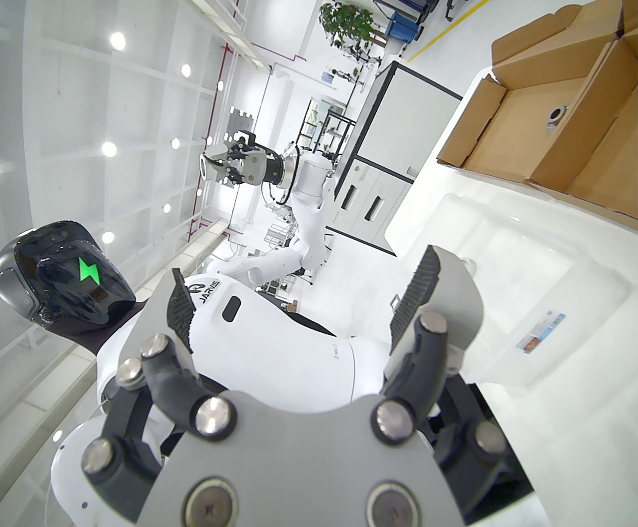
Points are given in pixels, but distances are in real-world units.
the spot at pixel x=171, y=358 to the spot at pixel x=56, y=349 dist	19 ft.
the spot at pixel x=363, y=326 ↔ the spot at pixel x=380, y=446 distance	9 ft.
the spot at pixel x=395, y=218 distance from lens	3 ft.
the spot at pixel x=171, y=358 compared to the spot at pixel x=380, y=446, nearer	The spot at pixel x=380, y=446.
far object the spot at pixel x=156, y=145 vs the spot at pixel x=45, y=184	The spot at pixel x=156, y=145.
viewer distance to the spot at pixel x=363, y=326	9 ft.
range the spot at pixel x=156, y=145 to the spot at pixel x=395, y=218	17 ft.
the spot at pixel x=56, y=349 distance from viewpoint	12 ft.
